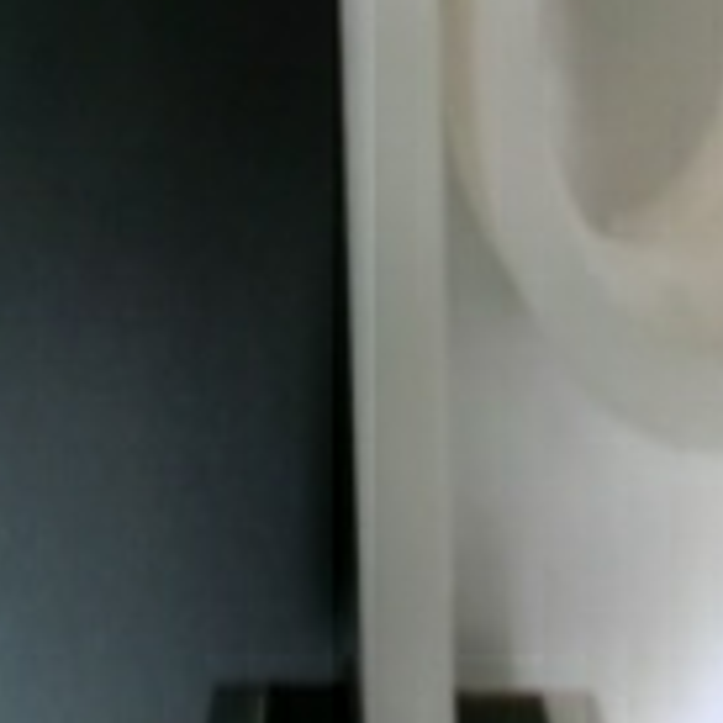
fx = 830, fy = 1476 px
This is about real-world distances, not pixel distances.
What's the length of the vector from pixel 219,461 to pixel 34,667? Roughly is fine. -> 28 mm.
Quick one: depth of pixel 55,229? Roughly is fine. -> 100 mm.
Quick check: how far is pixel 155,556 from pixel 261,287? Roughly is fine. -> 24 mm.
